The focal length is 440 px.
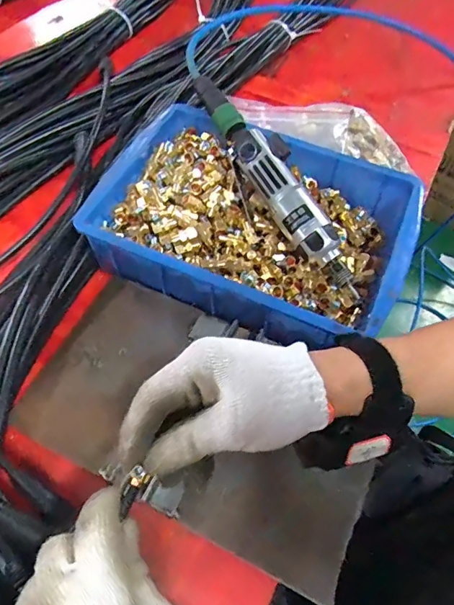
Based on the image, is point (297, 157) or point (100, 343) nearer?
point (100, 343)

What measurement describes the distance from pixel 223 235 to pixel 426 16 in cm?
62.4

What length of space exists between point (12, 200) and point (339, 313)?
0.395 meters

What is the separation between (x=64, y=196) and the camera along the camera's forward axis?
0.505 m

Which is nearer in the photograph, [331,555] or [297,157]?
[331,555]

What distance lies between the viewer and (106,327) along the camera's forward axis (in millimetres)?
424

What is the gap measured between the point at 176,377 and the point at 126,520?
0.096m

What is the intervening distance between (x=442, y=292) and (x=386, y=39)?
105.4 centimetres

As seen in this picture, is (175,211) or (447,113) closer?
(175,211)

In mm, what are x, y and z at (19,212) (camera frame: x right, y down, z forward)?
(-241, -104, 507)

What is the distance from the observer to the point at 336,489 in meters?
0.352

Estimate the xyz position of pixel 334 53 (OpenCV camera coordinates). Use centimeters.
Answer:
(16.3, -38.0, 66.6)

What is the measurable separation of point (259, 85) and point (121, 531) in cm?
61.1

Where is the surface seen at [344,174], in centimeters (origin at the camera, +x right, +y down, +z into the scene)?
(12.7, -13.9, 47.4)

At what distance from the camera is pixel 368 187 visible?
470 mm

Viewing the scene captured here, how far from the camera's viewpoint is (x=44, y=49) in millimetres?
628

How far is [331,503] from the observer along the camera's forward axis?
34.9 cm

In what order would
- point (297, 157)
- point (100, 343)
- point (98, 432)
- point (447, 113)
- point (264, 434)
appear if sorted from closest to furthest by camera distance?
point (264, 434) → point (98, 432) → point (100, 343) → point (297, 157) → point (447, 113)

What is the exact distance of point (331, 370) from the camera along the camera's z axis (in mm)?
293

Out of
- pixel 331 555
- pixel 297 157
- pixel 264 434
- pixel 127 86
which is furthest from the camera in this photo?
pixel 127 86

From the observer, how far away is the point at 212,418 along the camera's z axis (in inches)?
10.95

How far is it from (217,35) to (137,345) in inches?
20.50

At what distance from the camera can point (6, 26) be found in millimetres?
714
